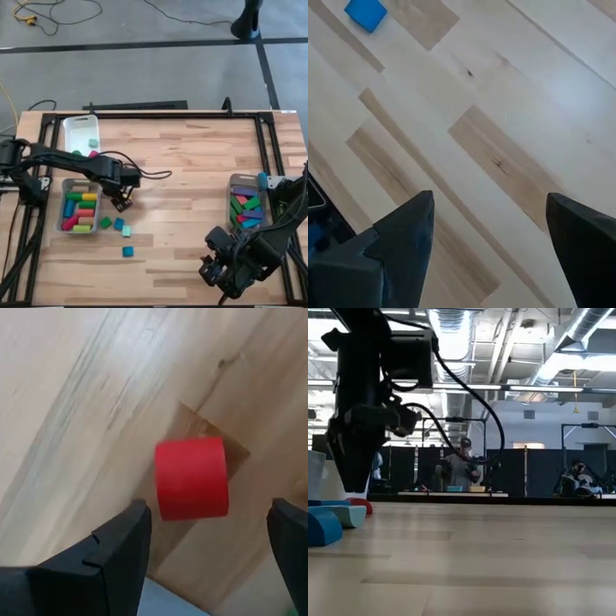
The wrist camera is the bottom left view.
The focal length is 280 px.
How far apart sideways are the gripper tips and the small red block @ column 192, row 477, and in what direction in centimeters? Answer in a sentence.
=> The side-to-side move that centers the gripper on the small red block @ column 192, row 477 is 0.7 cm to the left.
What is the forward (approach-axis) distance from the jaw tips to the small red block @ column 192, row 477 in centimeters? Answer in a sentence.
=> Only counting the approach direction, the small red block @ column 192, row 477 is forward of the fingertip plane by 0.8 cm.
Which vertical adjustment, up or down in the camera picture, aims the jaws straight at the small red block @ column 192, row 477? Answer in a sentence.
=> To be aimed dead at the small red block @ column 192, row 477, I should move in my camera view up.
